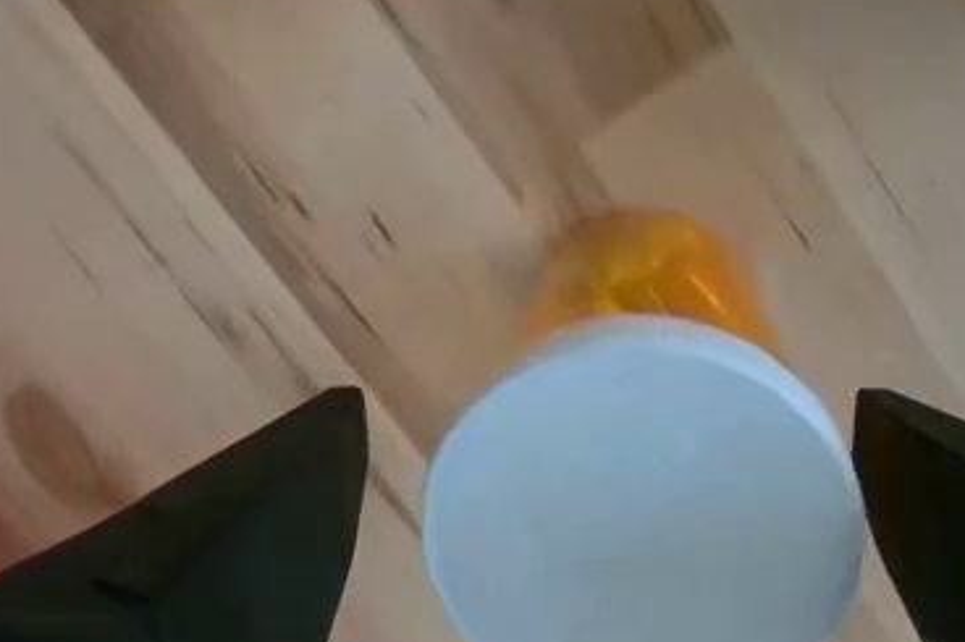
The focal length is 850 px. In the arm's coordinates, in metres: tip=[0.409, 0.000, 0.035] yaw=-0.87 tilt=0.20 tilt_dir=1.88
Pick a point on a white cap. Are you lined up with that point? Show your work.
White cap: at (643, 509)
Going straight down, the gripper lands at: (619, 420)
Offset right in the picture ~ 0.005 m
Offset up in the picture ~ 0.004 m
Picture right, in the arm's axes = (cos(yaw), sin(yaw)) = (cos(-0.87), sin(-0.87)) = (0.645, -0.764)
Picture up, in the arm's axes = (-sin(yaw), cos(yaw)) = (0.764, 0.645)
Move = offset right * picture right + offset up * picture up = 0.005 * (0.645, -0.764) + 0.004 * (0.764, 0.645) = (0.006, -0.001) m
Target = tip + move = (0.409, 0.000) + (0.006, -0.001) = (0.415, -0.001) m
Distance to move = sqrt(0.006**2 + (-0.001)**2) = 0.006 m
Lined up (within 0.02 m)? 0.006 < 0.02, so yes
